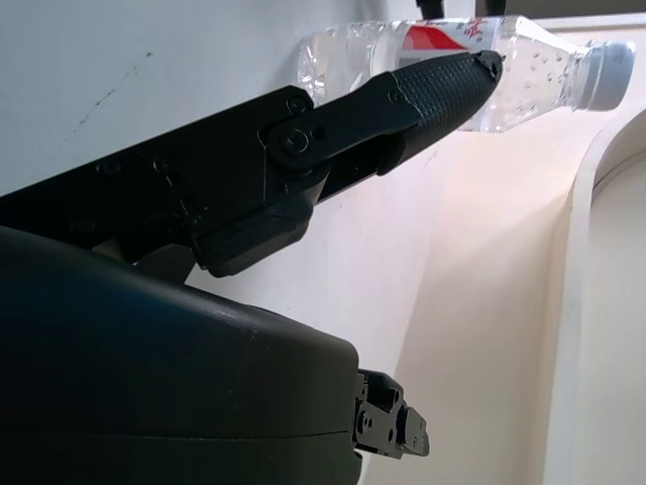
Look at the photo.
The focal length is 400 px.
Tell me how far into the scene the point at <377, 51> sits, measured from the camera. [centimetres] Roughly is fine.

23

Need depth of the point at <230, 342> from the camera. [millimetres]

64

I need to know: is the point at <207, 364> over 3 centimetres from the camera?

Yes

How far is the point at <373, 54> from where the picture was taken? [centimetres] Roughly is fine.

23

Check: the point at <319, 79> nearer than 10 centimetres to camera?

No

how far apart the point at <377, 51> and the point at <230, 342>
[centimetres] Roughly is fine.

21

